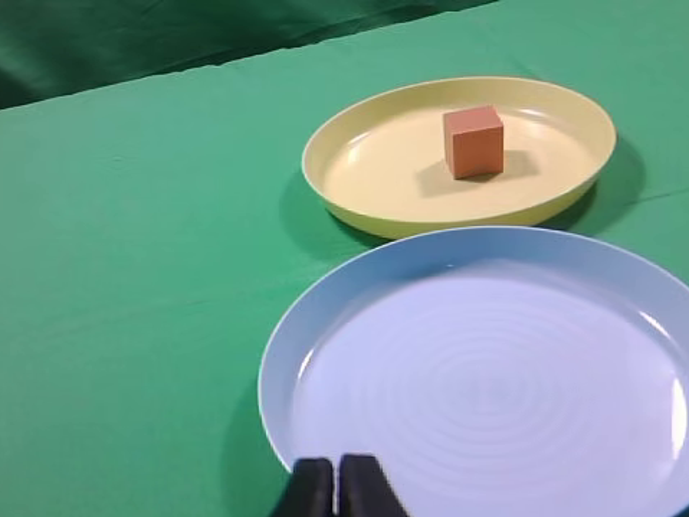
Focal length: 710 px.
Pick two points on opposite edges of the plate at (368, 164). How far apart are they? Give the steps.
Physical size ≈ 19.6 cm
Edge pixels: (302, 171), (617, 138)
Size in pixels = √((617 - 302)² + (171 - 138)²) = 317 px
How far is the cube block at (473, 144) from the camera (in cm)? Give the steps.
Physical size ≈ 4.5 cm
Edge pixels: (472, 109), (475, 179)
Size in pixels = √((475 - 472)² + (179 - 109)²) = 70 px
Depth = focal length · physical size / size in pixels = 710 · 4.5 / 70 = 45.6 cm
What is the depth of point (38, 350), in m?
0.395
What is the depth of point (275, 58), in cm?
68.8
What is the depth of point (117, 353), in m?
0.382
